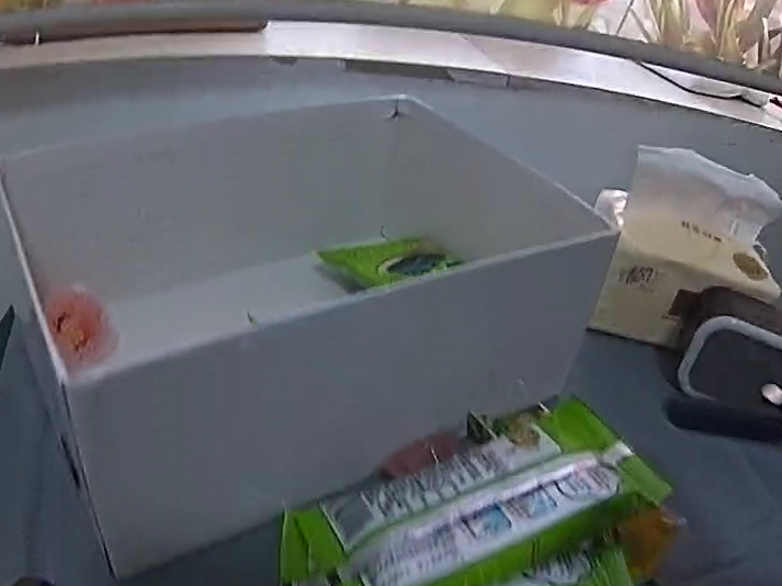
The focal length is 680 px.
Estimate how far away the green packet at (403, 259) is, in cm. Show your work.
Real span ~ 8.0 cm
Edges: (335, 270), (448, 253)
Span in the image = sqrt((448 - 335)**2 + (270 - 253)**2) = 114 px
Depth = focal length * real span / span in the image = 680 * 8.0 / 114 = 47.7 cm
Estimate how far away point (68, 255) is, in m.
0.38
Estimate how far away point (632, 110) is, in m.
0.55
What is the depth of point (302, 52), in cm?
47.7
